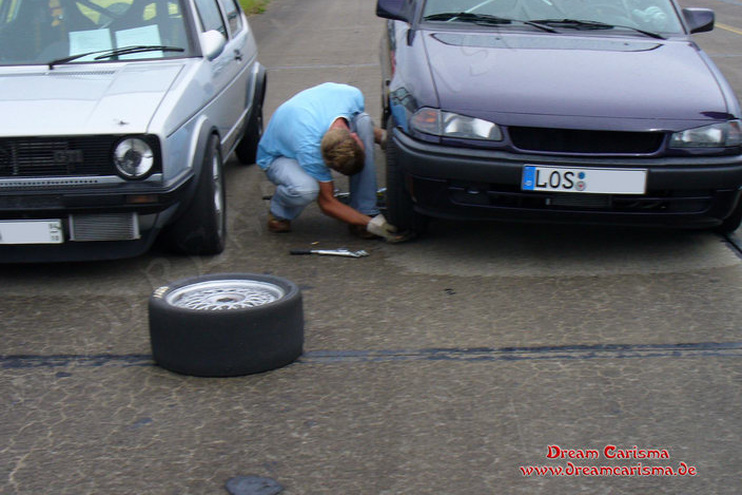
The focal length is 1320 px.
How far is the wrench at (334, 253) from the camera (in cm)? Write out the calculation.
Edges: (290, 250), (368, 254)
Real size across the line of sight ≈ 37.3 cm
Size in pixels = √((368 − 290)² + (254 − 250)²) = 78 px
Depth = focal length × real size / size in pixels = 1320 × 37.3 / 78 = 631.2 cm
